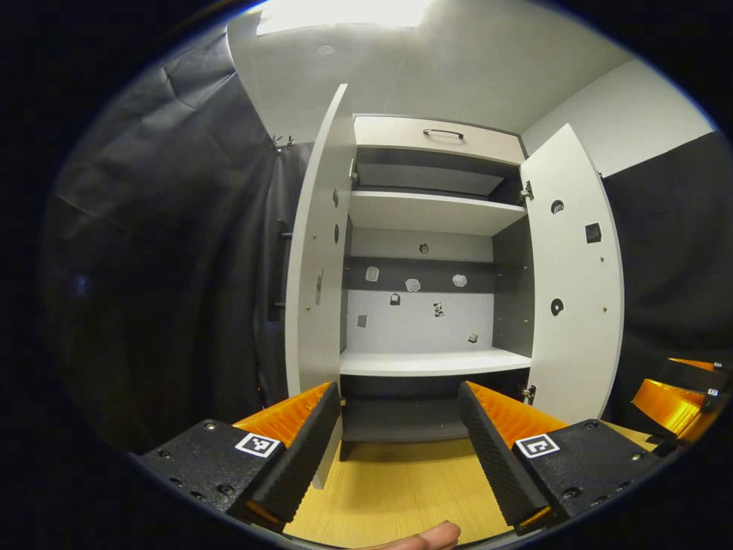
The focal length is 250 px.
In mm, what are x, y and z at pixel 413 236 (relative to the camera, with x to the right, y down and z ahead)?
(154, -146, 792)

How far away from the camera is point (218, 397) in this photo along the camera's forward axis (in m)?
0.615

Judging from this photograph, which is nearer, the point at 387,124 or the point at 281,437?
the point at 281,437

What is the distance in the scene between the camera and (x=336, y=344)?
45.3 centimetres

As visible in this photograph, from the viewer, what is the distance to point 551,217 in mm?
403

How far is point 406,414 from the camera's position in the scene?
23.70 inches

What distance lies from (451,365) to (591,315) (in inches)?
13.33

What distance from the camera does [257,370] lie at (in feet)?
2.932

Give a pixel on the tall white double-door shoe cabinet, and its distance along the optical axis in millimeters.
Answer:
(431, 260), 785 millimeters

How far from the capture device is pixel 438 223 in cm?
70.6

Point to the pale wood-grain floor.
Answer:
(401,489)

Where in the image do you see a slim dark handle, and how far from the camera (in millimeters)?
[443,134], 549 millimeters

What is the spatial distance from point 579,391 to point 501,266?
0.520 metres

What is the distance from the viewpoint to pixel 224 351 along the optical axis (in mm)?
705

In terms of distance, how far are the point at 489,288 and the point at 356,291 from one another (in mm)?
450

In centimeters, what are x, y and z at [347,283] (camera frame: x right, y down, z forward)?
(-6.0, 2.9, 77.9)

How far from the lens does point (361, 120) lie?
571 millimetres

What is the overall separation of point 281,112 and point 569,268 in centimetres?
172.2

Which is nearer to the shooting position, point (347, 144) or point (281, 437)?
point (281, 437)

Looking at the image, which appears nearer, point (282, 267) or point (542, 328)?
point (542, 328)
